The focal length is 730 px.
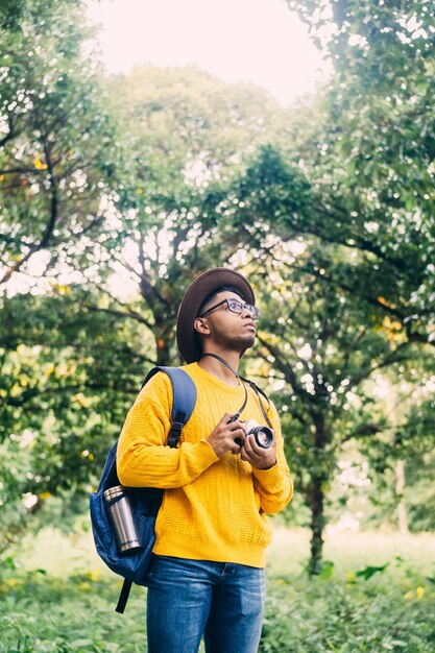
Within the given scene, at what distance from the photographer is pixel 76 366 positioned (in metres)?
10.9

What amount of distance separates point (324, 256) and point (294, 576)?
17.0 ft

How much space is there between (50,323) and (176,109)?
455 cm

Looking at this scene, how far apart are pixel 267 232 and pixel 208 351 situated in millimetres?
7408

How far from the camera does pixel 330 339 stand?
1116 cm

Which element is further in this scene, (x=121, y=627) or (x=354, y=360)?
(x=354, y=360)

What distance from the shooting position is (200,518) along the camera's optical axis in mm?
2609

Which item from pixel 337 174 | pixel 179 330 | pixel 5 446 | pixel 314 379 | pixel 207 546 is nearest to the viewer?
pixel 207 546

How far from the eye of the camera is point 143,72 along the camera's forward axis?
43.0ft

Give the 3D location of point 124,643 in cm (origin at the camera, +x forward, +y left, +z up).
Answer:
(592, 75, -256)

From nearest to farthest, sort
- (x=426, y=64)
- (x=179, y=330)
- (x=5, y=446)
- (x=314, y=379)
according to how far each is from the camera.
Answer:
(x=179, y=330) < (x=426, y=64) < (x=314, y=379) < (x=5, y=446)

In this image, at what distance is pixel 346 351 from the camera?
11008mm

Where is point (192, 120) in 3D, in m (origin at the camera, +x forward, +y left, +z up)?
(12.46, 0.43, 3.51)

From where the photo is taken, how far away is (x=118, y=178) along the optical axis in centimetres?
878

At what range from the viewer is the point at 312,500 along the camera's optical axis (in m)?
11.1

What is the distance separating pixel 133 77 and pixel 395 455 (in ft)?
26.0

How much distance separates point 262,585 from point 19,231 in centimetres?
673

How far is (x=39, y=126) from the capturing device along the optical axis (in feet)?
27.4

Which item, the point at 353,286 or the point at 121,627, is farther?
the point at 353,286

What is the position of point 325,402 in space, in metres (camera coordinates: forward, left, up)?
(10.70, -1.58, -1.10)

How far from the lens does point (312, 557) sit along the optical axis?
37.0ft

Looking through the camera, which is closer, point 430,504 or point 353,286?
point 353,286

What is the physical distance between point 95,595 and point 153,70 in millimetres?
8801
